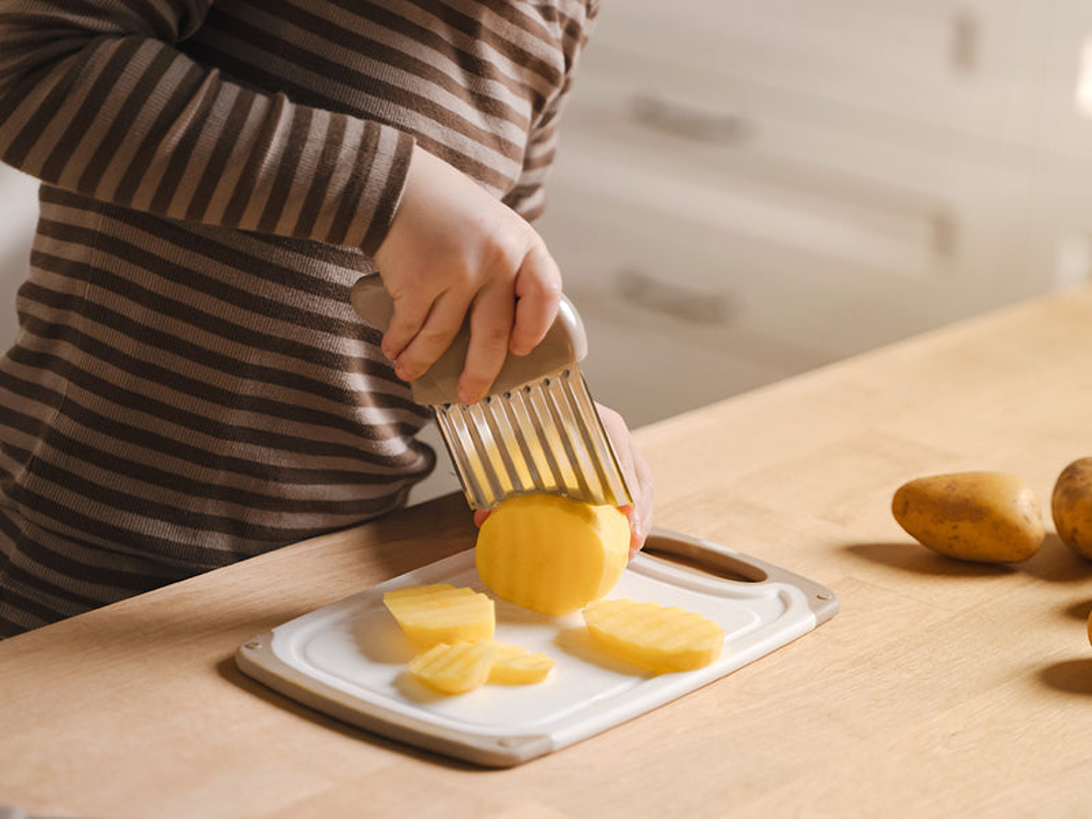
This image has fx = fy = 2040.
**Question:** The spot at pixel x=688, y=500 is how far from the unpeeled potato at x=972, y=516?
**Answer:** roughly 12.9 cm

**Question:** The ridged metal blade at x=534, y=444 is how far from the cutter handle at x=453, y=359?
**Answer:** roughly 4.7 cm

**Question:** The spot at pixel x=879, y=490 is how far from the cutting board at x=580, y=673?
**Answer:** roughly 22.6 cm

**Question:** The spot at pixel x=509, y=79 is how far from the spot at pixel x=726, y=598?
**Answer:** roughly 22.5 cm

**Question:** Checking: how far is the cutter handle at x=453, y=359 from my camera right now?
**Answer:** roughly 72.0 cm

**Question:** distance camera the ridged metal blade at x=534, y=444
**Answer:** roughly 74.3 cm

